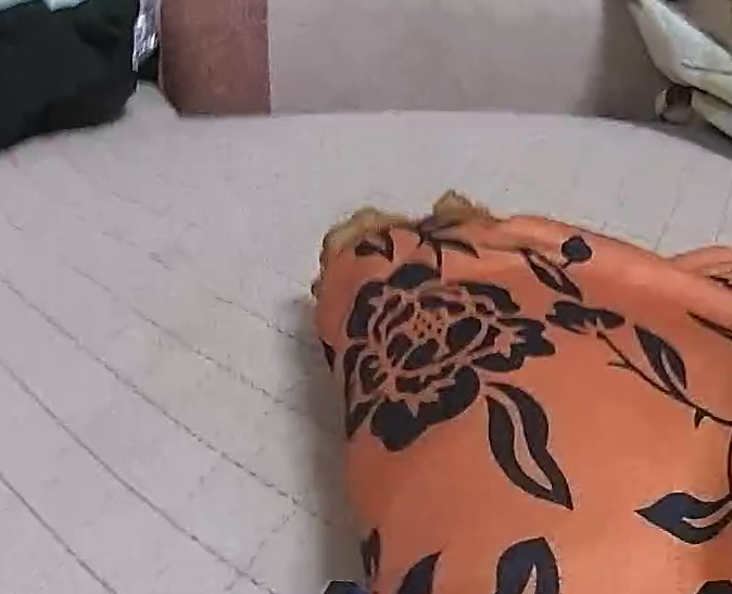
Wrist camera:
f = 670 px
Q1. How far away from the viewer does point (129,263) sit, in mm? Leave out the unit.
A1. 342

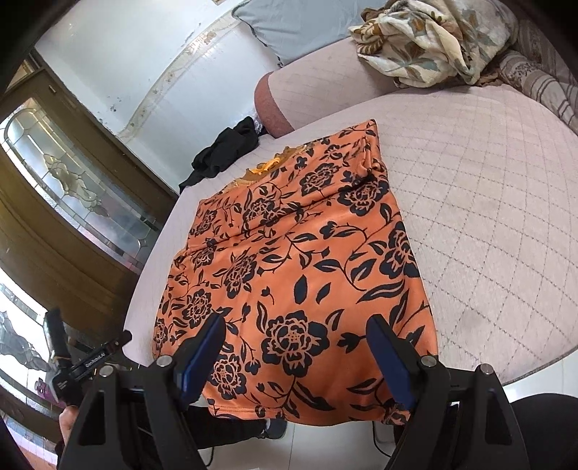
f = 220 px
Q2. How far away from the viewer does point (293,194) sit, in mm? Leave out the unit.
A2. 360

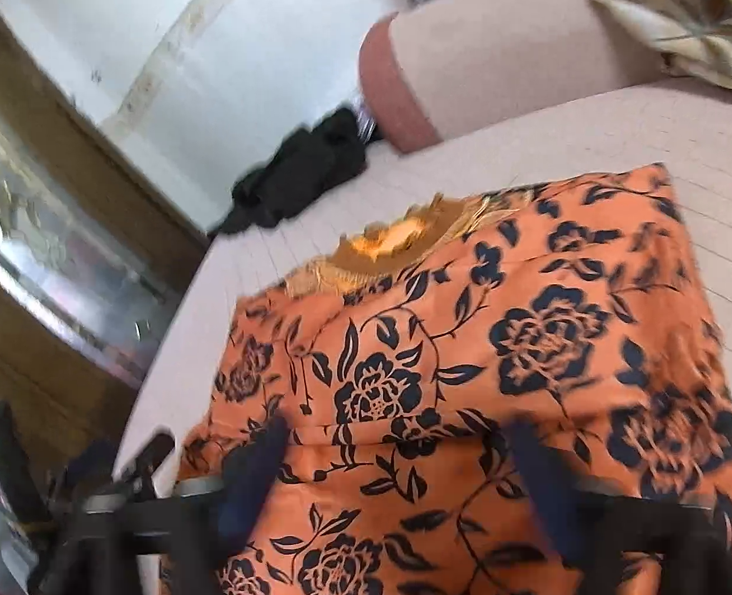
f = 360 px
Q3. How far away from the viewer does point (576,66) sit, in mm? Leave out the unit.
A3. 367

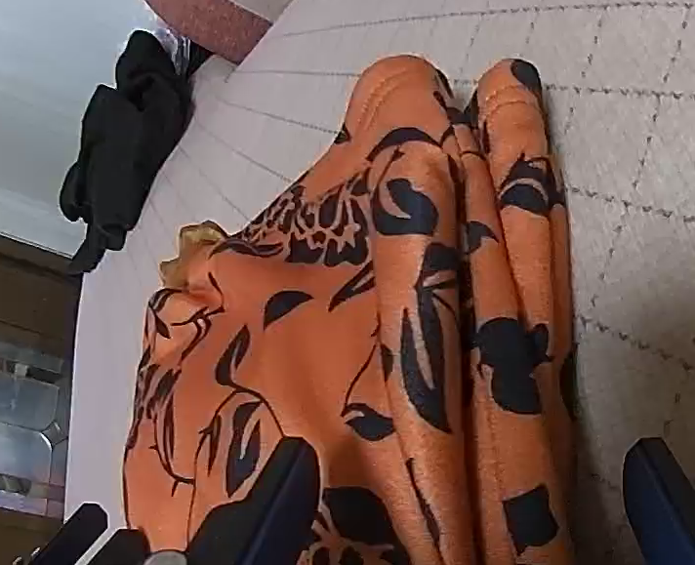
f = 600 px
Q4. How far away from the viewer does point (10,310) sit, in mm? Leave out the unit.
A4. 1187

